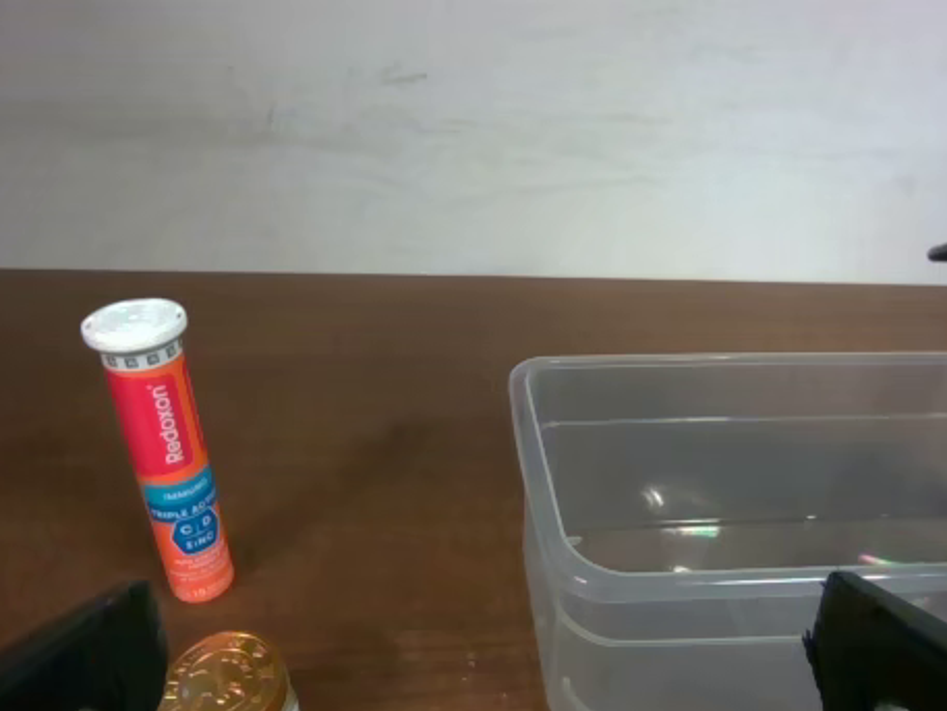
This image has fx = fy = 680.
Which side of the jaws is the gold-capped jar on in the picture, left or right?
left
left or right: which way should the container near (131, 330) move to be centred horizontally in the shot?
right
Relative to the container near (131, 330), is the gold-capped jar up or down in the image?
down
